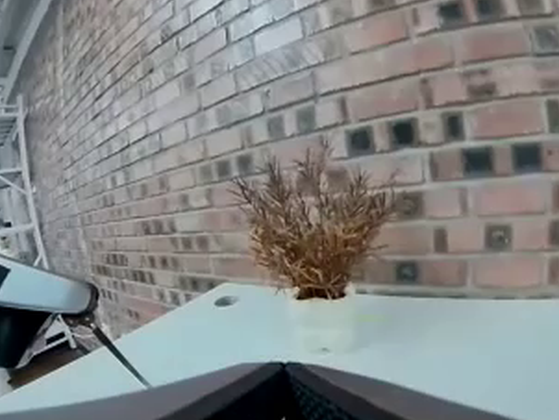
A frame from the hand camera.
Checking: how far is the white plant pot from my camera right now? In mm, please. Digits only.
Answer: 352
